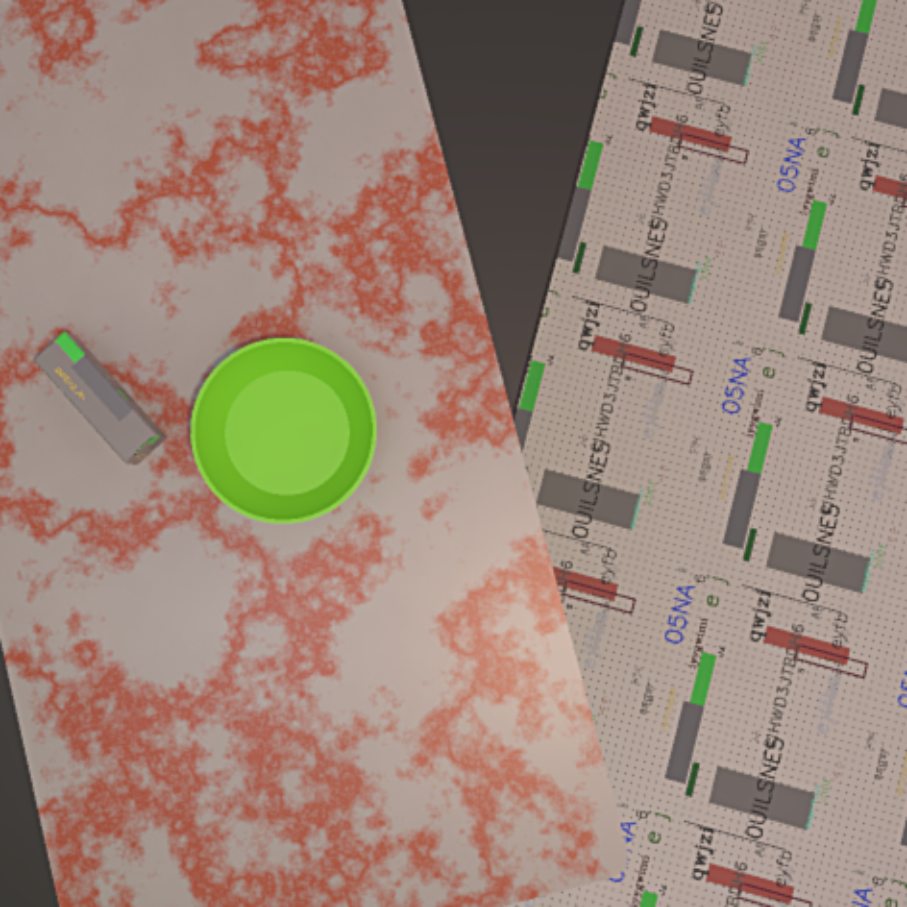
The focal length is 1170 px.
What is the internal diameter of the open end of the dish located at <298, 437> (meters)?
0.084 m
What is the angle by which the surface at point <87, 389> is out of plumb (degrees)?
90°
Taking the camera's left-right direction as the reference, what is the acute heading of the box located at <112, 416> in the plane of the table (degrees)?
47°
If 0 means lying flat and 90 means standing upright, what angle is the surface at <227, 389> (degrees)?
55°
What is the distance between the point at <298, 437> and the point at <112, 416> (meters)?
0.089 m
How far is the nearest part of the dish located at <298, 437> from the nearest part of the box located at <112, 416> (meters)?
0.015 m
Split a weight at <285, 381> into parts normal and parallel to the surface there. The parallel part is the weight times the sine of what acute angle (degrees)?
2°
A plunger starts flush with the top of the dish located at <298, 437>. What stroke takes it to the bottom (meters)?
0.019 m
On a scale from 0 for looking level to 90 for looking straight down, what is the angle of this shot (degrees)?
86°
